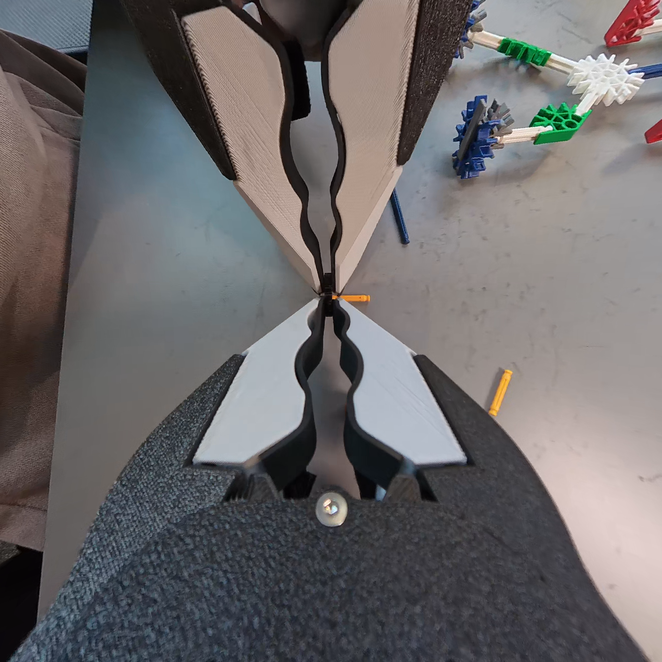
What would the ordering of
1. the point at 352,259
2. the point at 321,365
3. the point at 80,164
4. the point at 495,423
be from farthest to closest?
the point at 80,164 > the point at 321,365 > the point at 352,259 > the point at 495,423

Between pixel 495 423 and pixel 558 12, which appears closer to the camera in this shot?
pixel 495 423

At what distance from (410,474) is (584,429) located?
14.5 cm

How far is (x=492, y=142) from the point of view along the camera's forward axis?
0.463 ft

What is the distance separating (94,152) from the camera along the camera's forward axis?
0.595ft

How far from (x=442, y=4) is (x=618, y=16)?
0.209 metres

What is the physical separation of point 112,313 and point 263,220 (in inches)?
4.62

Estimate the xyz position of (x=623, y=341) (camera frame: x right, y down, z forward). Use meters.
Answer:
(0.163, 0.006, 0.154)

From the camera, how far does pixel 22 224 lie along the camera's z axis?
0.147 meters

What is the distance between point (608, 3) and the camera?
192 mm

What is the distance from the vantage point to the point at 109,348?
160 millimetres

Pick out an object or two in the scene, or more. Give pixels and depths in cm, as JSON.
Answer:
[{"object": "thin blue rod", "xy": [399, 217], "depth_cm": 16.6}]

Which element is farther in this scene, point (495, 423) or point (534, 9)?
point (534, 9)

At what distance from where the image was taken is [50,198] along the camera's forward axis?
0.172 metres

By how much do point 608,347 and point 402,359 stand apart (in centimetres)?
14.2

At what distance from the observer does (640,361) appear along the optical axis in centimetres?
15.2

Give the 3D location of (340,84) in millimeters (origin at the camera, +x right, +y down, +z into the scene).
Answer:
(3, -74, 83)

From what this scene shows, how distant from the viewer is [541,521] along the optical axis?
0.054 m
